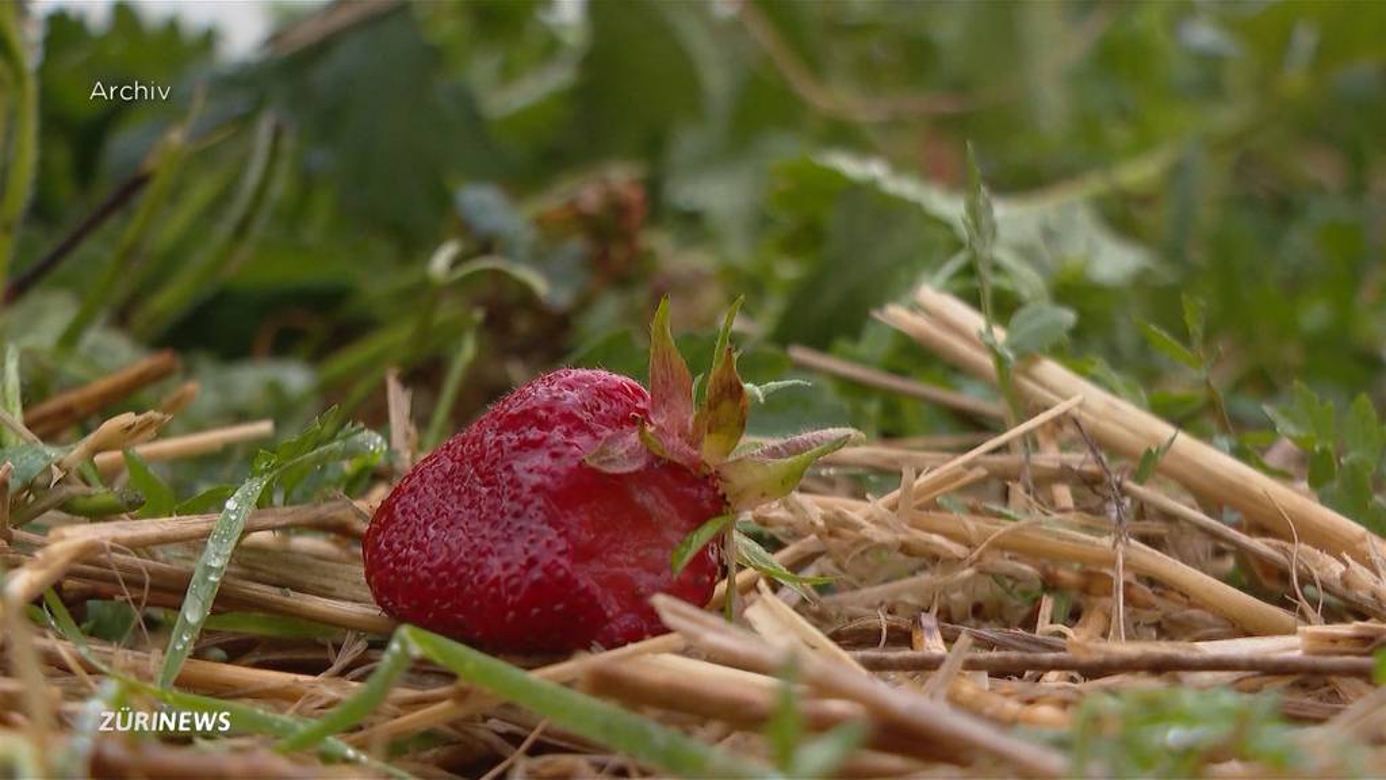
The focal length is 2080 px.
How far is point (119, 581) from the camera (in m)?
0.203
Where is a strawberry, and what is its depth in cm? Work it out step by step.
Location: (579, 505)
Opposite edges: (371, 589), (842, 431)
Apparent span = sqrt((842 - 371)**2 + (589 - 431)**2) = 497 px
True span ~ 4.6 cm
Distance from the camera = focal length * true span / apparent span = 2080 * 4.6 / 497 = 19.3 cm
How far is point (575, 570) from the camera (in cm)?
19.0
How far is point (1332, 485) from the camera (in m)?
0.232
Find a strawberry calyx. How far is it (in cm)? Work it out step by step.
Location: (711, 425)
Opposite edges: (650, 397), (806, 469)
Apparent span = sqrt((806 - 650)**2 + (469 - 397)**2) = 172 px
True span ~ 1.6 cm
Distance from the camera = focal length * true span / apparent span = 2080 * 1.6 / 172 = 19.3 cm
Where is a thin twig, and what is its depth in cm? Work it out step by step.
Location: (1114, 662)
Opposite edges: (853, 654), (1369, 666)
Apparent span = sqrt((1369 - 853)**2 + (666 - 654)**2) = 516 px
True span ~ 4.7 cm
Distance from the camera = focal length * true span / apparent span = 2080 * 4.7 / 516 = 18.9 cm
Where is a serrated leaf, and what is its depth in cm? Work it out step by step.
Location: (240, 509)
Opposite edges: (160, 684), (337, 419)
Apparent span = sqrt((337 - 160)**2 + (684 - 419)**2) = 319 px
True span ~ 3.2 cm
Distance from the camera = focal length * true span / apparent span = 2080 * 3.2 / 319 = 20.9 cm
